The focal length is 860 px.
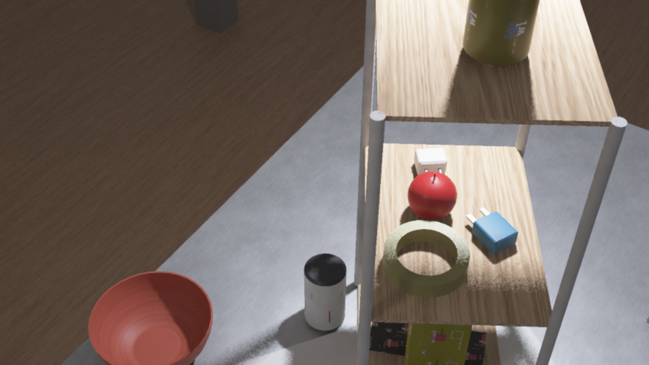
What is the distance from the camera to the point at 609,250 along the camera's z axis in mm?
1514

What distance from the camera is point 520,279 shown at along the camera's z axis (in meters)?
1.06

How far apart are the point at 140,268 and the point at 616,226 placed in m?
1.55

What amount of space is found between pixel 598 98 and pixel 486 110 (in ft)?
0.36

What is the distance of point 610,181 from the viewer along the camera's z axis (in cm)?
164.0

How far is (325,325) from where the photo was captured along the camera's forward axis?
137.3 centimetres

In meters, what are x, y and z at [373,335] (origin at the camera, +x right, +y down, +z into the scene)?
(0.076, 0.237, 1.328)

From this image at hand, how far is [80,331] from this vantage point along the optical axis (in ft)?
8.10

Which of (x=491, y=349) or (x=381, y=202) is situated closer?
(x=381, y=202)

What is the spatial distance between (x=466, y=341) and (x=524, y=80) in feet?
1.60

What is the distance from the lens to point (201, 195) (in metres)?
2.87

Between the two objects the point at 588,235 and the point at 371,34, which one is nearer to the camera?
the point at 588,235

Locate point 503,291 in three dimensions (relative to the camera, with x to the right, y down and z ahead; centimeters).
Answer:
(21.7, 13.2, 104.4)

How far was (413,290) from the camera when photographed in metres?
1.03

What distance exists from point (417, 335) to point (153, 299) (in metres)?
0.45

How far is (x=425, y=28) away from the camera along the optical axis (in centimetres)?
89.9

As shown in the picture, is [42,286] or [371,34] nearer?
[371,34]
